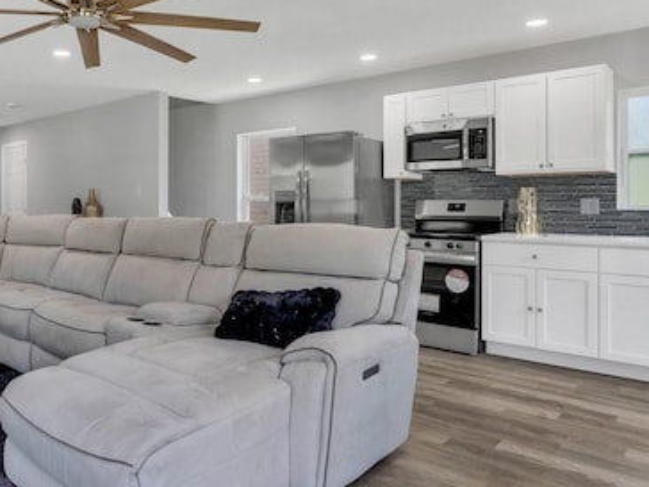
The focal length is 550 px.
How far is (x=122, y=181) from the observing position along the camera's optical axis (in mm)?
6398

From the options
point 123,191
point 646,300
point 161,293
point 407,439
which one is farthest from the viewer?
point 123,191

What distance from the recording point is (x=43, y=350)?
3.17 meters

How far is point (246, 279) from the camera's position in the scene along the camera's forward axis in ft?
9.82

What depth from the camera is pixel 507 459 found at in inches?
105

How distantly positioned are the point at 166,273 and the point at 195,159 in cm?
389

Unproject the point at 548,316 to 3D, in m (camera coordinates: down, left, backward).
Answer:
(0.48, -1.49, -4.18)

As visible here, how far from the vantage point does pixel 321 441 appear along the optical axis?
2.05 meters

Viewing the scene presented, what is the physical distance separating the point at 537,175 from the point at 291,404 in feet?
11.1

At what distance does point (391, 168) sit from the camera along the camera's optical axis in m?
5.07

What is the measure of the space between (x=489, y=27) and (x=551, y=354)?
2.33 metres

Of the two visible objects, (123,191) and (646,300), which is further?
(123,191)

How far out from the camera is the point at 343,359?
6.82 ft

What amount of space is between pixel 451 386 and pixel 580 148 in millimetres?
1953

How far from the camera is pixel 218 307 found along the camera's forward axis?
9.86ft

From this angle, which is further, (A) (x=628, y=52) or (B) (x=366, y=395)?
(A) (x=628, y=52)

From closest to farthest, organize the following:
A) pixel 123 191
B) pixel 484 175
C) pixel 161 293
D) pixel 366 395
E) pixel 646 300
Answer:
pixel 366 395 → pixel 161 293 → pixel 646 300 → pixel 484 175 → pixel 123 191

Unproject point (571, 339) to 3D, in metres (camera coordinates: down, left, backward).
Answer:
(0.62, -1.60, -4.12)

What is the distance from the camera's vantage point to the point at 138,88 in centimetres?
572

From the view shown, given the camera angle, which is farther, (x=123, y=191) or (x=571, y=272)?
(x=123, y=191)

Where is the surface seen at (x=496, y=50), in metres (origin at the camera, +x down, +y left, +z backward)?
(-1.60, -1.38, -4.75)

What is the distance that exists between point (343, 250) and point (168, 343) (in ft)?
3.06

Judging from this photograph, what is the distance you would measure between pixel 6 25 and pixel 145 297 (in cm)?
218
